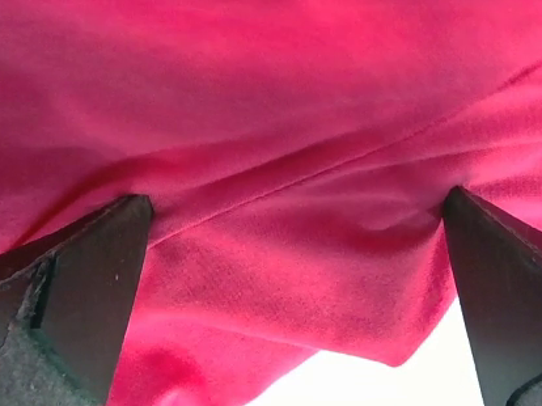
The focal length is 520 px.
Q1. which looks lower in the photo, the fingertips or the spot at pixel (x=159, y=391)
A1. the spot at pixel (x=159, y=391)

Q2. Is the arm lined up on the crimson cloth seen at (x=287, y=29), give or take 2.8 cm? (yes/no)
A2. no

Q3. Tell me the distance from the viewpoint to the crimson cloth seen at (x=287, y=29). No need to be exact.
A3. about 11 cm

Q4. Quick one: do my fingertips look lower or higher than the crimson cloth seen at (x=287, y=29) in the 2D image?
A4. lower

